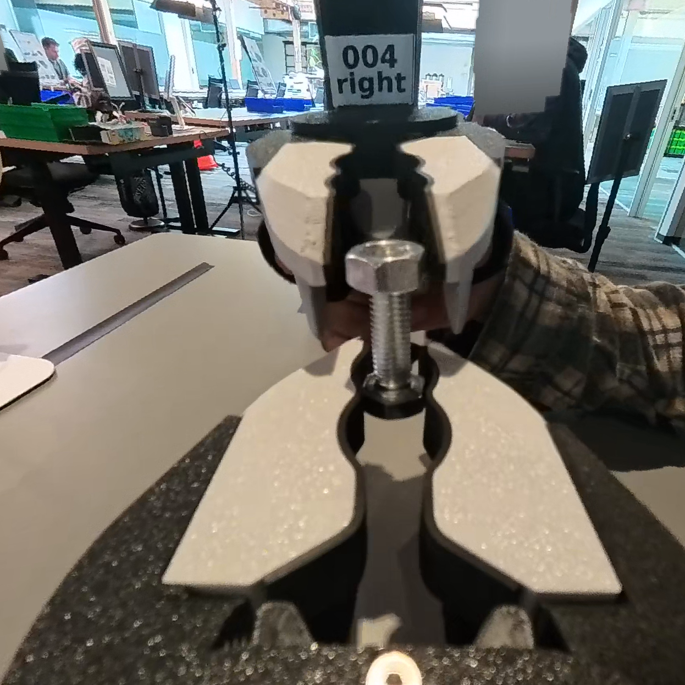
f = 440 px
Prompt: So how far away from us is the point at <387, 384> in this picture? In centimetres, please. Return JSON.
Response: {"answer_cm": 11.1}

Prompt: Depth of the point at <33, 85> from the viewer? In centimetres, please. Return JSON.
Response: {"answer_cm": 308.9}

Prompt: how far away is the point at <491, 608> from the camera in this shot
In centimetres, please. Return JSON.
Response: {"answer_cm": 6.2}

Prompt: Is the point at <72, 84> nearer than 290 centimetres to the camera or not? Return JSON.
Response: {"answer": false}

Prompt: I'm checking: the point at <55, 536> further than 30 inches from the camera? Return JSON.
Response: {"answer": false}

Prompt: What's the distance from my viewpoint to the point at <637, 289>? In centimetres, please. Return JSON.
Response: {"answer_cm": 30.9}

